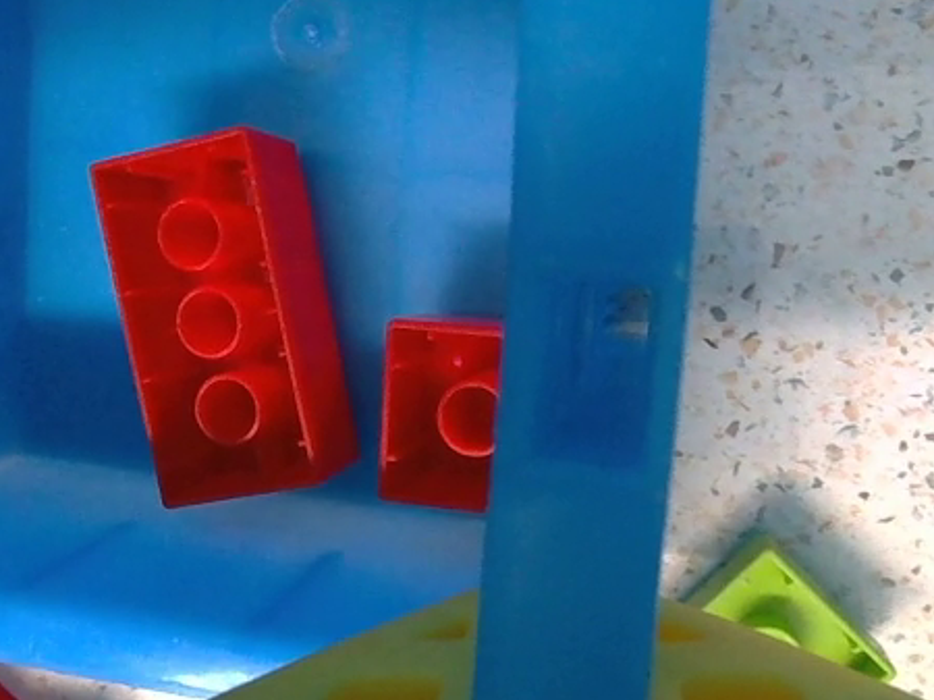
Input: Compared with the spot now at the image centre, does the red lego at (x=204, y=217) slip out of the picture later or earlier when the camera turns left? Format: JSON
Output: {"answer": "later"}
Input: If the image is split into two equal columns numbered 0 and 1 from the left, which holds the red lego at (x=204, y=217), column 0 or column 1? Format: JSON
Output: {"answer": "column 0"}
